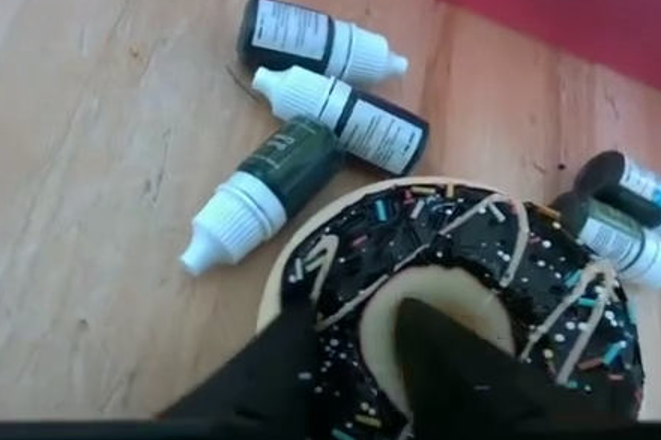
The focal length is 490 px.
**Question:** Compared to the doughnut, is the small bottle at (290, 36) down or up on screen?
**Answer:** up

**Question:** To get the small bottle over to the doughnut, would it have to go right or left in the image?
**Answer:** right

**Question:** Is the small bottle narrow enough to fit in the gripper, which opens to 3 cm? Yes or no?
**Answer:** yes

